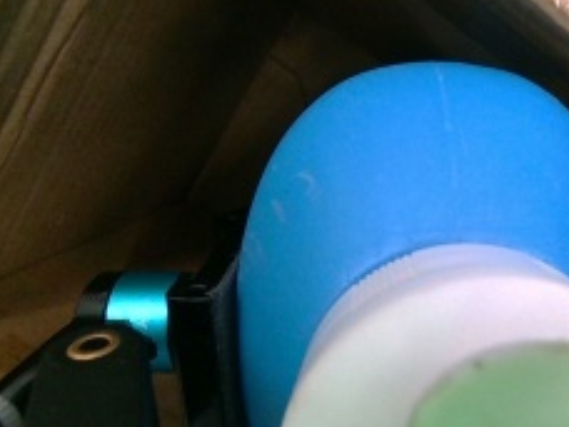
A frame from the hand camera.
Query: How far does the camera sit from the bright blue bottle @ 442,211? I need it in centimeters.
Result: Around 7.4 centimetres.
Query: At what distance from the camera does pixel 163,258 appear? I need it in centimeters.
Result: Around 19.4 centimetres.
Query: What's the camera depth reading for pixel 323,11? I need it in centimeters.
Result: Around 19.7 centimetres.
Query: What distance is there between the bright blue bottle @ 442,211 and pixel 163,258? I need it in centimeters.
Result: Around 13.6 centimetres.
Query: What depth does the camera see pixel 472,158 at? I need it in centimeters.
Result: Around 7.8 centimetres.
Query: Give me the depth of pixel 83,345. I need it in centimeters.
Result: Around 8.0 centimetres.
